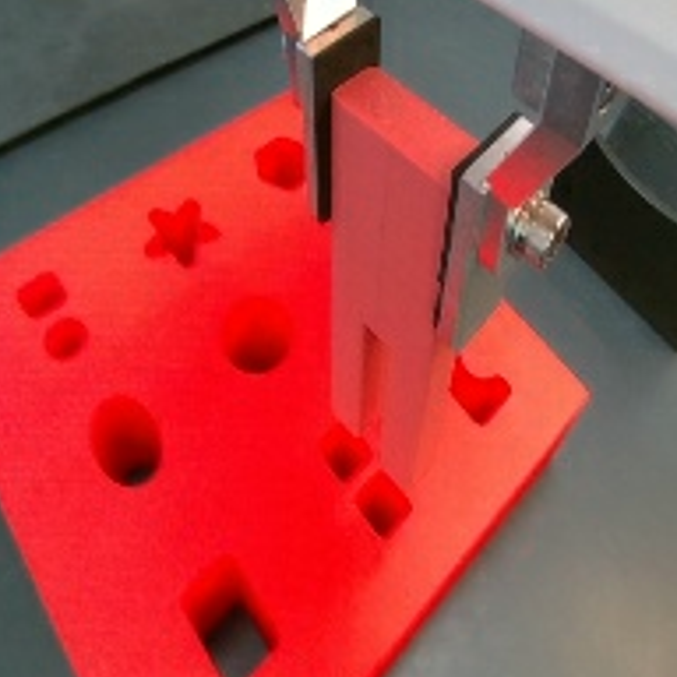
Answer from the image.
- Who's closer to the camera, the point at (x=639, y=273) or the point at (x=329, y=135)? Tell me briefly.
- I'd say the point at (x=329, y=135).
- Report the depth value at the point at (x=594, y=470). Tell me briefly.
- About 301 millimeters from the camera.
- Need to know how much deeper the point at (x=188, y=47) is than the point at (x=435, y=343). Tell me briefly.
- About 297 millimeters further away.
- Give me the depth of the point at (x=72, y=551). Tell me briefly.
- 213 millimeters from the camera.
